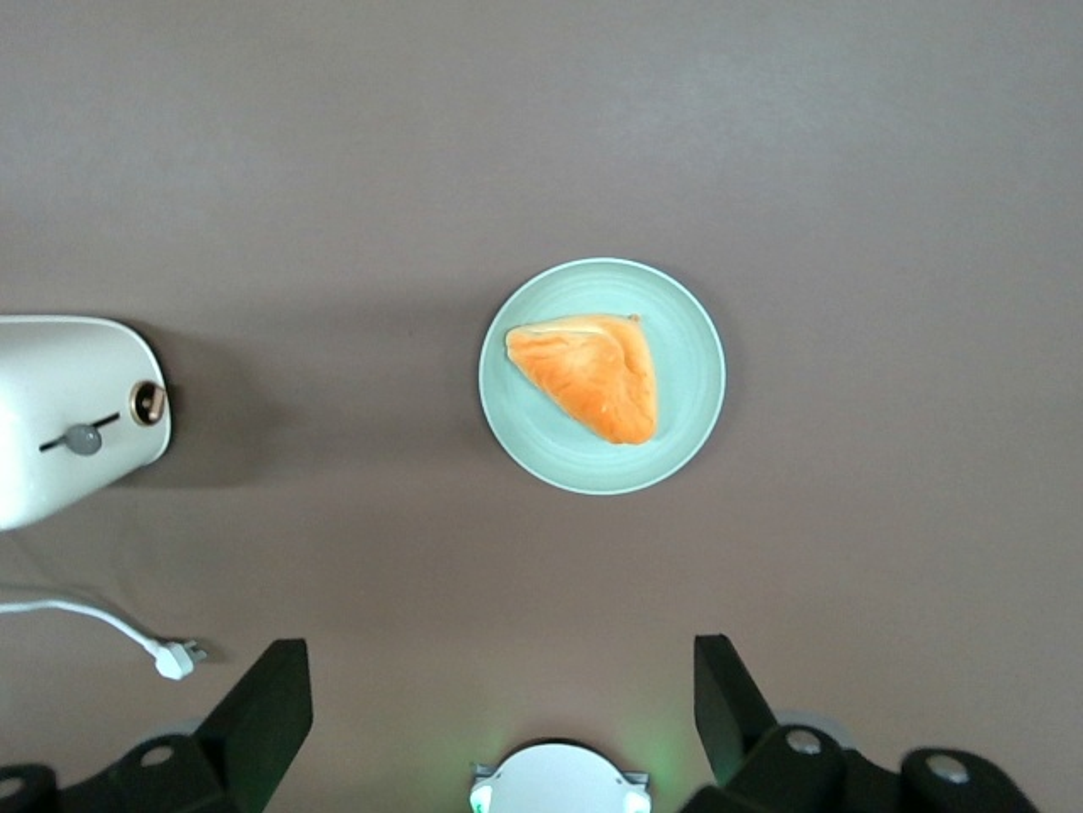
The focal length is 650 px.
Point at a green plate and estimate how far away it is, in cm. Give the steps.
Location: (547, 441)
Endpoints: (479, 376), (725, 376)
Size in pixels = 725 - 479 = 246 px
Actual size ≈ 20.1 cm
Depth = focal length · actual size / size in pixels = 650 · 20.1 / 246 = 53.1 cm
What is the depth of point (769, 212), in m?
0.504
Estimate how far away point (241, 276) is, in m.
0.552
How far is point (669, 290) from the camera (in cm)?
51.8
